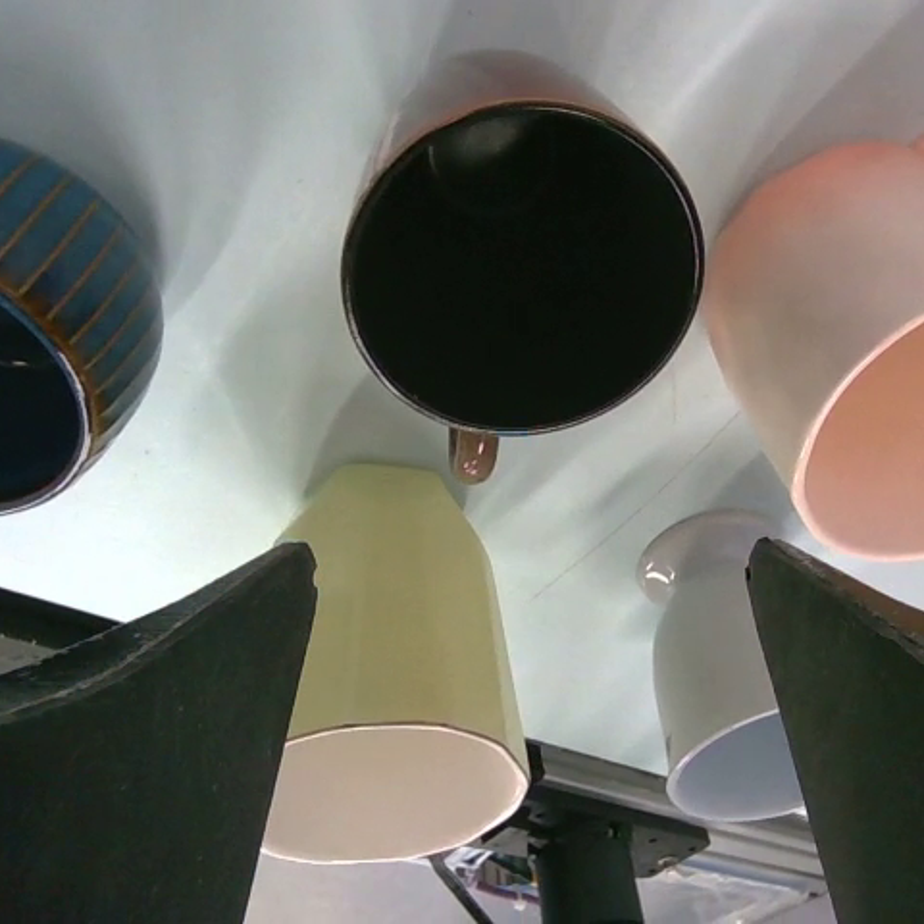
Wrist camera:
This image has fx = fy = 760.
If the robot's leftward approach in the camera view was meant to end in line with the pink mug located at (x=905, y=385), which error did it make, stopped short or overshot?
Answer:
overshot
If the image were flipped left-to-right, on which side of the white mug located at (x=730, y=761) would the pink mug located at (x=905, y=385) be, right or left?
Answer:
left
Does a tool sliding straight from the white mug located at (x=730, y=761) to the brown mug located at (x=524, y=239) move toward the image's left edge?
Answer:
yes
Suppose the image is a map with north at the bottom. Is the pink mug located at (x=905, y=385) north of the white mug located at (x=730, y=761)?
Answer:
no
